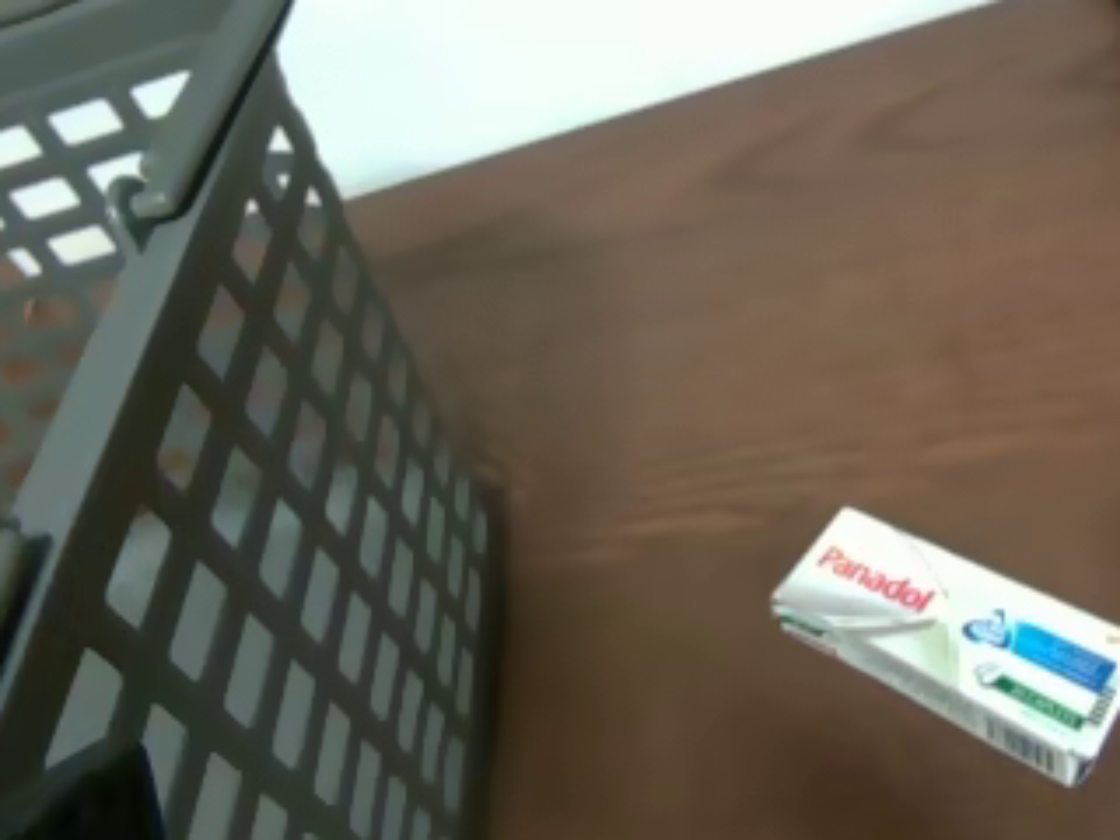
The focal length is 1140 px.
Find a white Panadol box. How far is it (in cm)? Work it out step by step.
Position in the image: (971, 642)
Endpoints: (802, 561), (1115, 718)
Size in pixels = sqrt((1115 - 802)^2 + (718 - 561)^2) = 350 px
Physical size: about 12.1 cm
Distance from the camera = focal length * physical size / size in pixels = 1140 * 12.1 / 350 = 39.4 cm
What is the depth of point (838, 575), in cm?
42.3
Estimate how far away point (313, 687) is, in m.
0.300
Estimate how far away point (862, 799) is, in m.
0.395
